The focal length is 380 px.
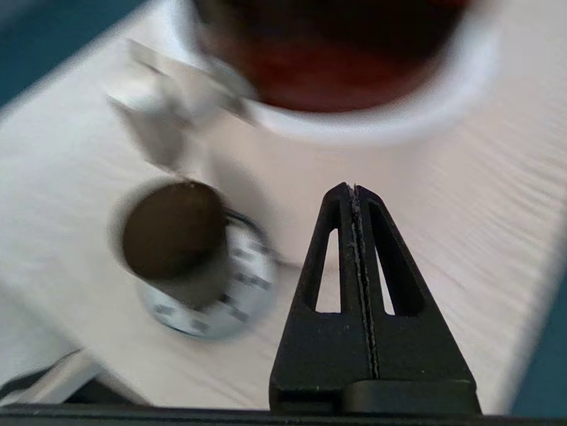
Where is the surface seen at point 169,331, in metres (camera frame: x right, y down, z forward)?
(-0.111, 0.117, 0.385)

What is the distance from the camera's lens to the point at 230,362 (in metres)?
0.373

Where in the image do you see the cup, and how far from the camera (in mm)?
(172,231), 259 mm

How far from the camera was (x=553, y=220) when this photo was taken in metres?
0.436

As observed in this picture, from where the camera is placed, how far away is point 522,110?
0.507 m

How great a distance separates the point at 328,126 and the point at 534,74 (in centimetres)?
50.8

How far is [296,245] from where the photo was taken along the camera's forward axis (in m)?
0.422

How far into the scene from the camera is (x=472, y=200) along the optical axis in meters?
0.448

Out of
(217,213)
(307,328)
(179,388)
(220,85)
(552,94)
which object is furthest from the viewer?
(552,94)

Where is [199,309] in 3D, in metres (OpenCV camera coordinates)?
(-0.073, 0.084, 0.340)

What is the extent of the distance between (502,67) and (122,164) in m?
0.544

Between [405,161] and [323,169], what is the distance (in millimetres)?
105

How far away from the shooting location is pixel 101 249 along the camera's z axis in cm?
42.5

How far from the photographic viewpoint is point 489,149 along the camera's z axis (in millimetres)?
479

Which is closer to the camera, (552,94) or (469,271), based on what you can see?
(469,271)

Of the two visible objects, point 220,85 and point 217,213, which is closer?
point 220,85

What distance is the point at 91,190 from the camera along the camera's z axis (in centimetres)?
45.7

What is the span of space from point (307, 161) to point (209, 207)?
22.7cm
